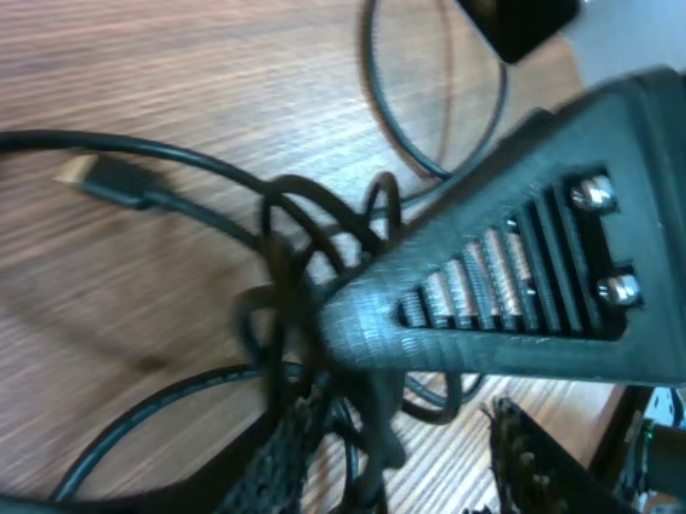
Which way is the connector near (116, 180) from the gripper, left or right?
Pretty sure it's left.
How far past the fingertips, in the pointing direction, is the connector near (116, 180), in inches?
Around 3.2 in forward.
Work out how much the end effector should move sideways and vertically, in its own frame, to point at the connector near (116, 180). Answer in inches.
The gripper should go 3.8 in left and 1.1 in up.
